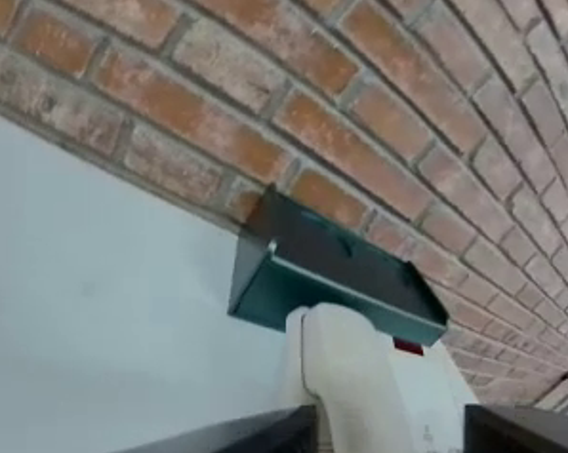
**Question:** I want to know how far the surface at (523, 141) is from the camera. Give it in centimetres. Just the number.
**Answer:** 33.0

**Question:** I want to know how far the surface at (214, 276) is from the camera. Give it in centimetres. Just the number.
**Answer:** 29.7

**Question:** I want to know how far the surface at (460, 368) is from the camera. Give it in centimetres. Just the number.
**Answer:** 60.6

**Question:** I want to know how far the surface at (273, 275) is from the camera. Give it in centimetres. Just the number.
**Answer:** 24.0

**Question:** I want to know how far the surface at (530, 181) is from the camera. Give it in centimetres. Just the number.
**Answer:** 36.1

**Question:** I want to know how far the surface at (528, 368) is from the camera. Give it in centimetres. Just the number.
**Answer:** 69.4

